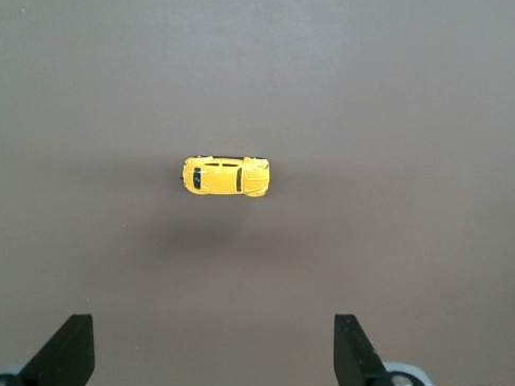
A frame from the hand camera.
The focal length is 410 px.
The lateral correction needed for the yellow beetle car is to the left.
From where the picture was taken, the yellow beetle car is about 464 millimetres away.
